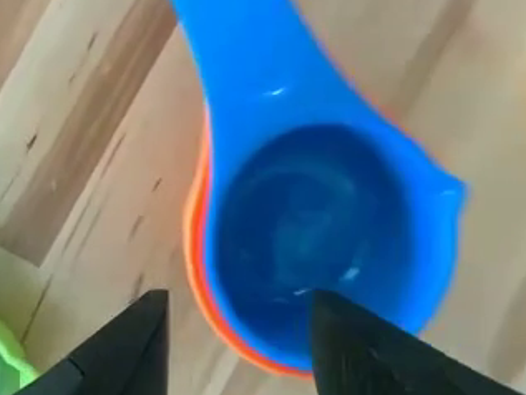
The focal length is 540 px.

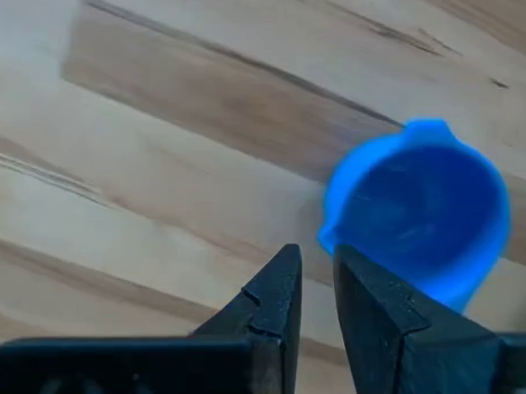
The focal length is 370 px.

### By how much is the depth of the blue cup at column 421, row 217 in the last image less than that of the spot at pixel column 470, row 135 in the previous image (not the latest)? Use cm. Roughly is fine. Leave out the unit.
4

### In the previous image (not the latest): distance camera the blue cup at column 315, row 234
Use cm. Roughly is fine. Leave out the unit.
20

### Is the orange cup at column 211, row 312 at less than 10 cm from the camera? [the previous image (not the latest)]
nope

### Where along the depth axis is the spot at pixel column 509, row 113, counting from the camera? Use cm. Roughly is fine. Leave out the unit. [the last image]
19

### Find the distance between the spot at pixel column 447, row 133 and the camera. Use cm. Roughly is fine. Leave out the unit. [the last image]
14

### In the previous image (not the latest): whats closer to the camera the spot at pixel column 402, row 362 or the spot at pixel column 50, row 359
spot at pixel column 402, row 362

